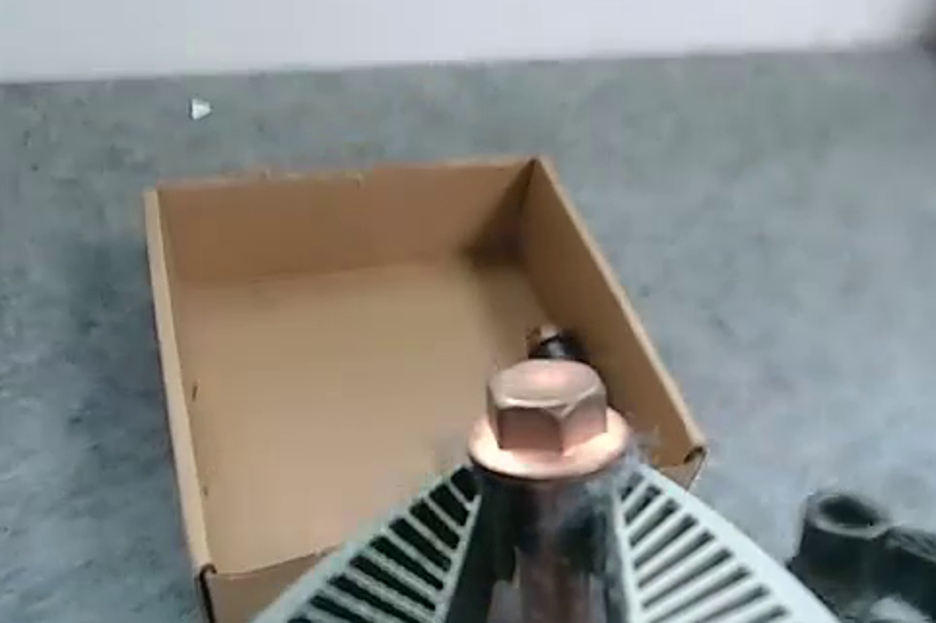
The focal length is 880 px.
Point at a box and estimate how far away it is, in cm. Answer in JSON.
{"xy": [340, 311], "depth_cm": 35.1}
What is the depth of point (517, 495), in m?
0.106
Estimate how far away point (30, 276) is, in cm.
34.0
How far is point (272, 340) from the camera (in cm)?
33.5
